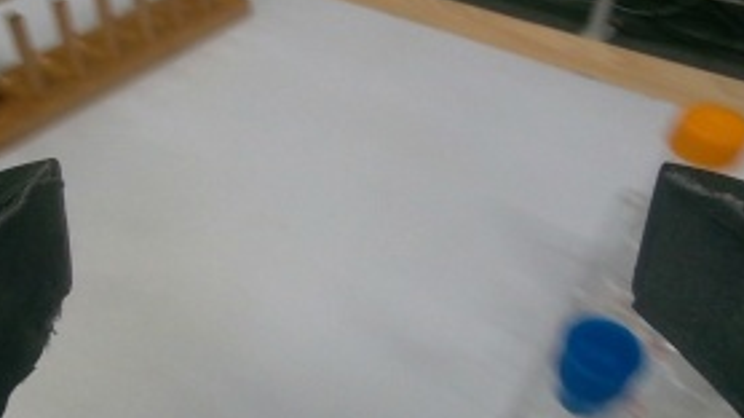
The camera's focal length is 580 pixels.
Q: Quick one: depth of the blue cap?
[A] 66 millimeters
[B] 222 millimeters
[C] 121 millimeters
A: C
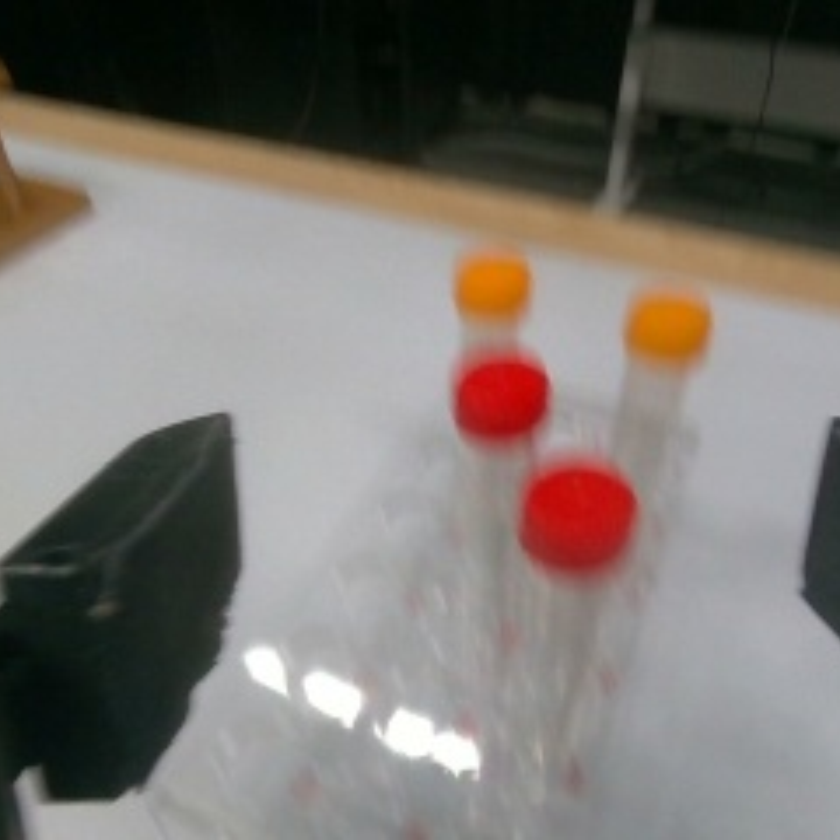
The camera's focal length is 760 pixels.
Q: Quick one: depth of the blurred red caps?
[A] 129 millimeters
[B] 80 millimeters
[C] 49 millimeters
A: A
